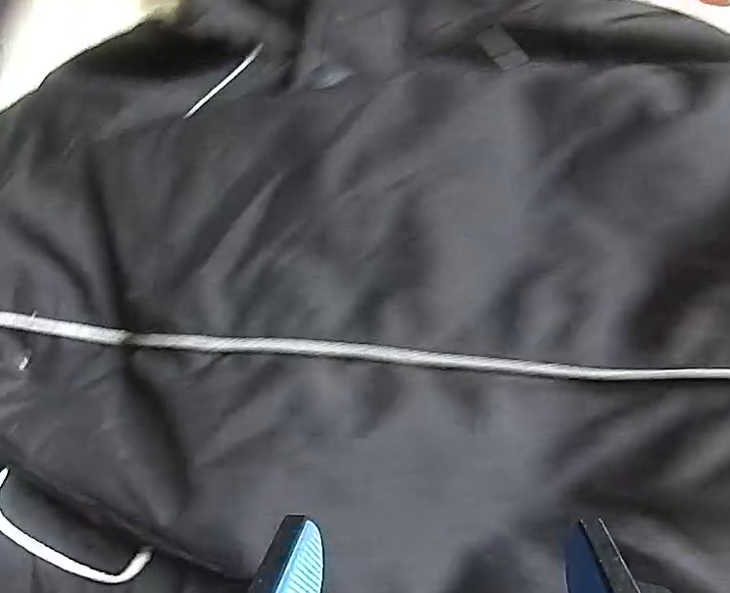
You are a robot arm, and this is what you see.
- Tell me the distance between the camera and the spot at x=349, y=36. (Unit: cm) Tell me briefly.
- Somewhere near 29.2 cm.
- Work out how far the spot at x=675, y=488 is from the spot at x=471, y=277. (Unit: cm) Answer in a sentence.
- That's roughly 10.8 cm.
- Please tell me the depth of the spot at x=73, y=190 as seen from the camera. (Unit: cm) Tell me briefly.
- Close to 30.0 cm.
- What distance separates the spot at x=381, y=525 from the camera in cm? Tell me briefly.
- Roughly 20.3 cm from the viewpoint.
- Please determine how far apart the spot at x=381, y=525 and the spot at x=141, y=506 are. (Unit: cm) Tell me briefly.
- Somewhere around 10.0 cm.
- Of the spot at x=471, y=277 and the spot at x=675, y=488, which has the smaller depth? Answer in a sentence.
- Pretty sure it's the spot at x=675, y=488.
